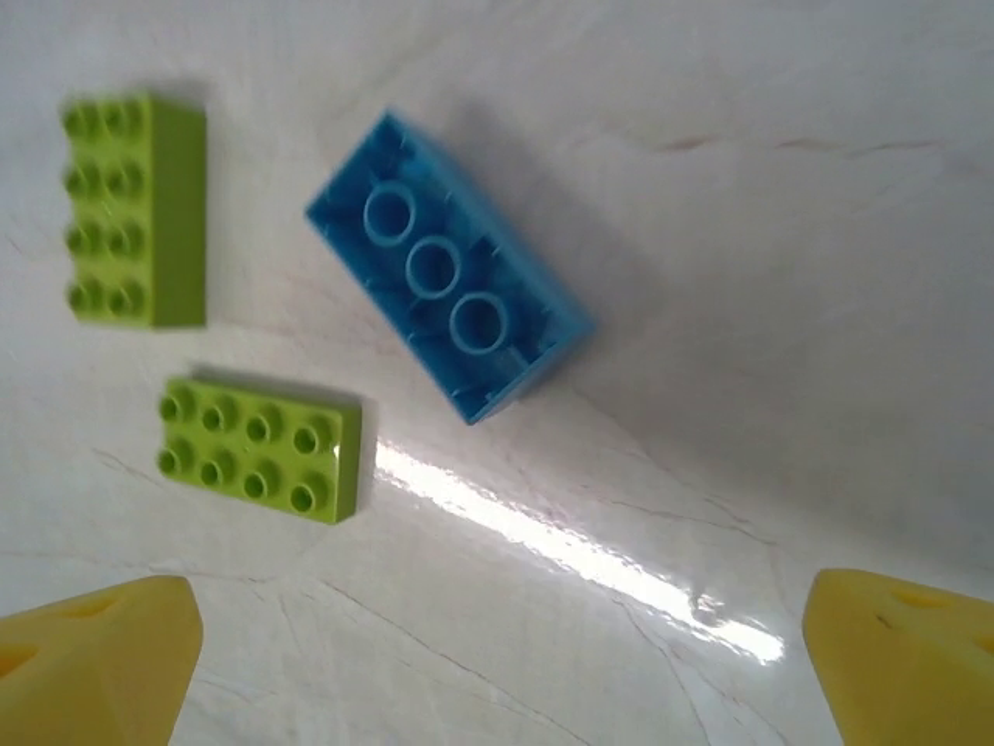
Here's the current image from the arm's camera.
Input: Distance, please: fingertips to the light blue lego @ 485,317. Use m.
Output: About 0.064 metres straight-line.
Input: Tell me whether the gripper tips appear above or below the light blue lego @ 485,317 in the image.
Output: The gripper tips appear below the light blue lego @ 485,317 in the image.
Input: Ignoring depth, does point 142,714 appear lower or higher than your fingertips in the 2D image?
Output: In the 2D image, point 142,714 appears lower than the fingertips.
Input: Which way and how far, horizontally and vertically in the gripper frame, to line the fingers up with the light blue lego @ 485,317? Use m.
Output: To center the light blue lego @ 485,317 on the tool axis, the gripper moves 0.003 metres to the left and 0.024 metres up.
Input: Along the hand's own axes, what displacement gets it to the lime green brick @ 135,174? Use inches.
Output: Shift 3.8 inches to the left, 1.9 inches up and 4.0 inches forward.
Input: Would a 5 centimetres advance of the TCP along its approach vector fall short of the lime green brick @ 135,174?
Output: Yes.
